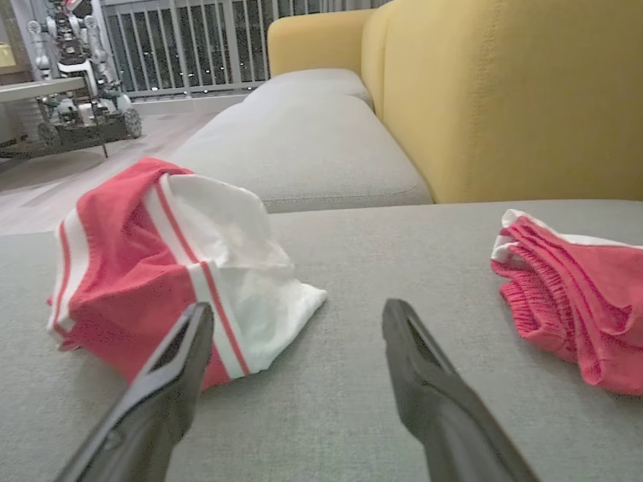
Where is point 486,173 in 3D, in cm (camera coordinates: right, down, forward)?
(25.1, -10.2, 67.5)

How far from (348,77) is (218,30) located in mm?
2146

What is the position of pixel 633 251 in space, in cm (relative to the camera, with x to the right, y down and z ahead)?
(20.6, 0.7, 29.0)

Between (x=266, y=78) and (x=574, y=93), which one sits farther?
(x=266, y=78)

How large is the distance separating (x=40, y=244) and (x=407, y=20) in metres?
1.064

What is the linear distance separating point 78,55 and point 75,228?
3.121m

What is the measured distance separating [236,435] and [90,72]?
3204 millimetres

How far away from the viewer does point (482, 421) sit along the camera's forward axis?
0.072 m

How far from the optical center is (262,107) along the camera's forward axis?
4.515 feet

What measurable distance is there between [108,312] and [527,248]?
27.4 centimetres

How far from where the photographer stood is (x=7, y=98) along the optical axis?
1.922m

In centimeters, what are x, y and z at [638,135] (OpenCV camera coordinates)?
(45.2, -15.0, 63.7)

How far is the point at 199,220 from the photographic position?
0.847ft

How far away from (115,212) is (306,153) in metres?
0.624

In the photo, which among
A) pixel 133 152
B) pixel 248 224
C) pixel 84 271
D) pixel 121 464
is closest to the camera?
pixel 121 464

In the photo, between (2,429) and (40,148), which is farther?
(40,148)

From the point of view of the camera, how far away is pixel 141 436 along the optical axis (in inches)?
2.56

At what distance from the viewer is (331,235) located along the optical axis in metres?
0.441

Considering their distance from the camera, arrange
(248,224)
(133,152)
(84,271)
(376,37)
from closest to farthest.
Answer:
(84,271) → (248,224) → (376,37) → (133,152)

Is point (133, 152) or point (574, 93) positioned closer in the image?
point (574, 93)

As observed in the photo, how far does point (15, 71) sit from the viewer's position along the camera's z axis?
2765 mm

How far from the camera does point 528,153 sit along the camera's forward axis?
652mm

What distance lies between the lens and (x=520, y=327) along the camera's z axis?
0.278 m
